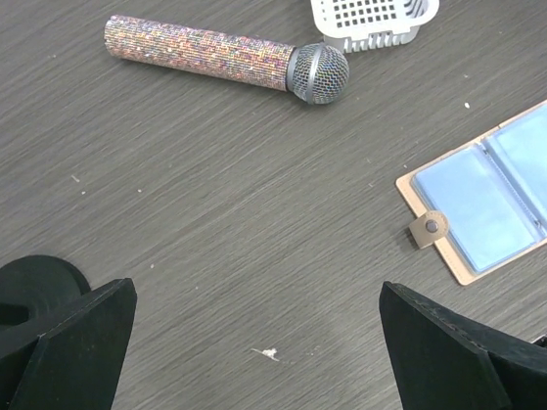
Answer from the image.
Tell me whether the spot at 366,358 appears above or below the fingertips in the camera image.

Below

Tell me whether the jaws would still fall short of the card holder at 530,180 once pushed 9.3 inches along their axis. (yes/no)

No

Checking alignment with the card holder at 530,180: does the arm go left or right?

Right

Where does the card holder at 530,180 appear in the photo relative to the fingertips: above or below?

Above

